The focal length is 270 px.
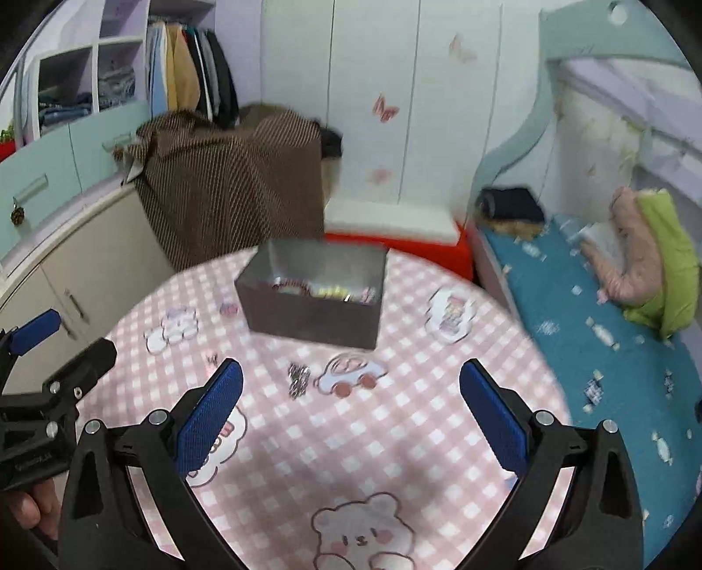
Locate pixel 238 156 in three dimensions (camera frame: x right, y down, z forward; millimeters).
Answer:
(-280, -321, 581)

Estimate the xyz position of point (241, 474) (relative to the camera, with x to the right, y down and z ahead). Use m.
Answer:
(-0.088, 0.152, 0.165)

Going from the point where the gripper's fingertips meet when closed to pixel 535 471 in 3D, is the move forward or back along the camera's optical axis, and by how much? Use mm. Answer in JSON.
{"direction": "back", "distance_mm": 88}

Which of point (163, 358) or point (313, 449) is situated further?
point (163, 358)

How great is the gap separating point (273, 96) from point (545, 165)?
4.779 ft

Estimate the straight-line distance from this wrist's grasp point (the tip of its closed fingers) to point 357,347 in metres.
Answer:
0.14

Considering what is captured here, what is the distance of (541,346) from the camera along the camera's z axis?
603 millimetres

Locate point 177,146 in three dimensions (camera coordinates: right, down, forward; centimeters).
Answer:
(-50.8, -40.6, 59.5)

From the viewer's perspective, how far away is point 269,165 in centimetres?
67.8

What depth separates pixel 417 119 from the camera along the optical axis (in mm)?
1092

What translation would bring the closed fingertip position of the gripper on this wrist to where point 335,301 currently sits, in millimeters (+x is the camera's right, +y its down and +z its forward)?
(-14, -23, 105)

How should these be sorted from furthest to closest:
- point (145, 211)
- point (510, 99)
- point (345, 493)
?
point (510, 99), point (145, 211), point (345, 493)

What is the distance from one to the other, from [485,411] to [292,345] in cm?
22.5

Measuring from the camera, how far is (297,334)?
0.27 m

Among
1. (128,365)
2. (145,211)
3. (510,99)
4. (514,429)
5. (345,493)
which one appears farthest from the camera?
(510,99)

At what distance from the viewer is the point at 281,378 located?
0.24 meters

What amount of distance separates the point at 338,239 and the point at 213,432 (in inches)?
44.65

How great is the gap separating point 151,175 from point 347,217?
0.85m

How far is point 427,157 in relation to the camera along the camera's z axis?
47.35 inches

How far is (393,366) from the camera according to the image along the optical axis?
0.26 metres

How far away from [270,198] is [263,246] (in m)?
0.47

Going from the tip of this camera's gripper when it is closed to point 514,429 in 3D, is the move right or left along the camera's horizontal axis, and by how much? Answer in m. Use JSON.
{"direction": "right", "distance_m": 0.047}

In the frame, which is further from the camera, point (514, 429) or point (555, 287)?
point (555, 287)

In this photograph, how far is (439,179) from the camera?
1264 millimetres

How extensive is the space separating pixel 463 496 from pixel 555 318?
0.78 metres

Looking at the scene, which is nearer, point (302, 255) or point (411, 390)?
point (411, 390)

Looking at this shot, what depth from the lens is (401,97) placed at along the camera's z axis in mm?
1034
